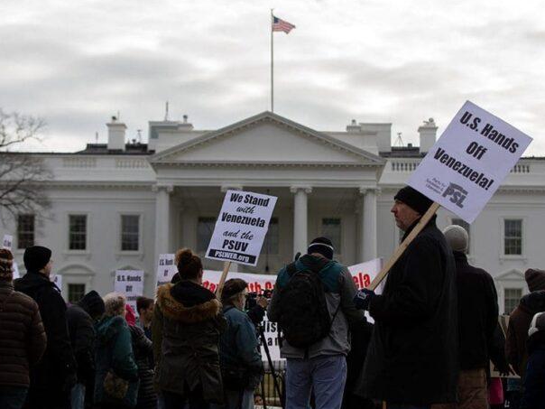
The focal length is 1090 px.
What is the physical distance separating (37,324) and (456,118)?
3.50 metres

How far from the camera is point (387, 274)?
274 inches

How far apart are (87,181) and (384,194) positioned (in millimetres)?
15475

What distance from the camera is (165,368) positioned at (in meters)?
8.71

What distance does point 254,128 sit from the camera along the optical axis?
5321 cm

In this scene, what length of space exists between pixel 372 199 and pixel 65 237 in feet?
52.0

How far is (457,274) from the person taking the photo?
8.23 meters

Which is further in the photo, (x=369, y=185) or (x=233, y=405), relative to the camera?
(x=369, y=185)

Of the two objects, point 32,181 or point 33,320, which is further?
point 32,181

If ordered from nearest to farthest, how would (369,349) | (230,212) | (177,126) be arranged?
(369,349), (230,212), (177,126)

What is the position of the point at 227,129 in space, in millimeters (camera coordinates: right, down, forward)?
(-2152, -3609, 52475)

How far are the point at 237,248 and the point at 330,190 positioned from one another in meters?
41.7

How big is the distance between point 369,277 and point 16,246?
41472 millimetres

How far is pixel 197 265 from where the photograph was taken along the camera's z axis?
888 cm

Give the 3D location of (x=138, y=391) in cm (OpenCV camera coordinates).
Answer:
(-141, 196, 1144)

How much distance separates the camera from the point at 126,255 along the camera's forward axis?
55657 millimetres

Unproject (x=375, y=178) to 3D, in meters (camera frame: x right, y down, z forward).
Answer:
(4.99, -1.26, 52.70)

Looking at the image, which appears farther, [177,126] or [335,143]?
[177,126]

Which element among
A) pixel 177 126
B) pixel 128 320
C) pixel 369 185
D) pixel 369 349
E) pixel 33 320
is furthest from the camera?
pixel 177 126

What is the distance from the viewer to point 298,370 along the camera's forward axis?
8848 millimetres

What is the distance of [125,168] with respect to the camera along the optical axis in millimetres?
56903

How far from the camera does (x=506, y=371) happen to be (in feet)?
29.5

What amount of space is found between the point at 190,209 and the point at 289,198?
220 inches
